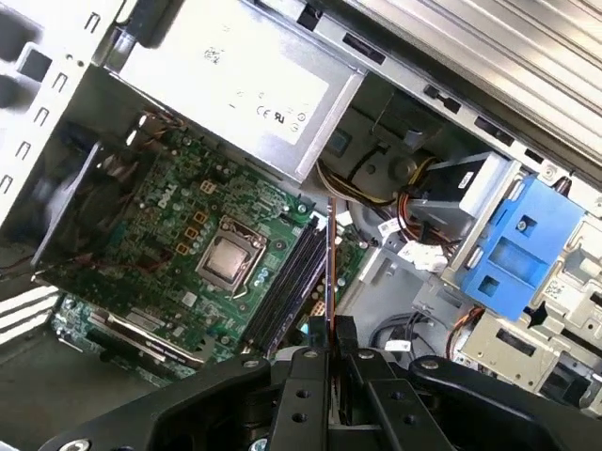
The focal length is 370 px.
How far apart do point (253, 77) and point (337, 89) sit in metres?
0.051

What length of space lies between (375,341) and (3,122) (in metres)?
0.442

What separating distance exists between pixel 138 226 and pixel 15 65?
19.7cm

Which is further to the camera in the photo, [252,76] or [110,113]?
[110,113]

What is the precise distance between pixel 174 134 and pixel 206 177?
0.052m

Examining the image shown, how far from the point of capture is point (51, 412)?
29.6 centimetres

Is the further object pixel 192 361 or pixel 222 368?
pixel 192 361

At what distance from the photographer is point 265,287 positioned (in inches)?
15.01

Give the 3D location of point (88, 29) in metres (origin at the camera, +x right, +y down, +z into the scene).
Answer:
(-0.119, -0.112, 0.206)

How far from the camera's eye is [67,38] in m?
0.206

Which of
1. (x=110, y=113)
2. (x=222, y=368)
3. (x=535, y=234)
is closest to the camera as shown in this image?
(x=222, y=368)

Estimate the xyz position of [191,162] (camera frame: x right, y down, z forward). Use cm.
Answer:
(-10.9, -6.7, 36.9)

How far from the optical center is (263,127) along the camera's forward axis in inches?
8.95

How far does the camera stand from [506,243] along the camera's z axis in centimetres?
23.1

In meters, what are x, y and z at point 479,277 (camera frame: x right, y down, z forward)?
(0.109, 0.029, 0.226)

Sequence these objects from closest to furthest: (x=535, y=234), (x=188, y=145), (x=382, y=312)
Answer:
(x=535, y=234) < (x=188, y=145) < (x=382, y=312)

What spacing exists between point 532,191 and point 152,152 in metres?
0.297

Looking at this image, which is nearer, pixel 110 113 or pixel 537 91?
pixel 537 91

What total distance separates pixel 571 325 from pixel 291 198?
24.8 centimetres

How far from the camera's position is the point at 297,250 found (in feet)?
1.221

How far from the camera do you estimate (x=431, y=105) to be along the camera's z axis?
8.68 inches

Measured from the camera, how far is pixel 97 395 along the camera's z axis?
13.30 inches

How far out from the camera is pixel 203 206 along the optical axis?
0.373 metres
